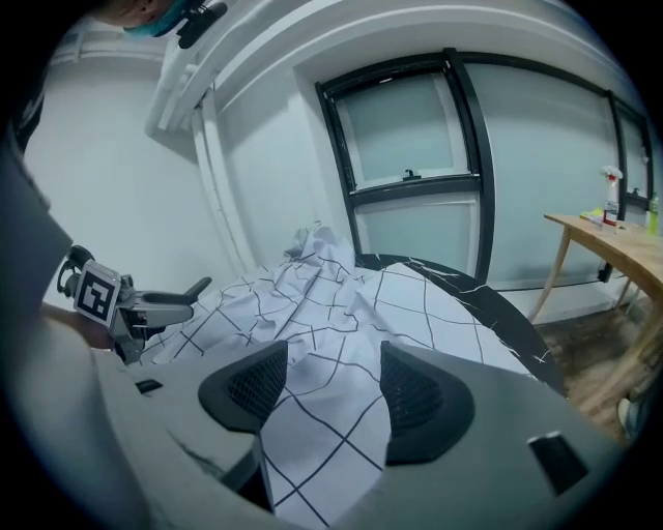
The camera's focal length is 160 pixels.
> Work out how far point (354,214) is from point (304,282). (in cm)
89.3 cm.
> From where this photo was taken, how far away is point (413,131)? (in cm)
72.7 cm.
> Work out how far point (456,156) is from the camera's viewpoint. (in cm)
69.3 cm.
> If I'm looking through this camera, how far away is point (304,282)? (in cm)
31.6 cm.
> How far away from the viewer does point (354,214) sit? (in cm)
109.0 cm.
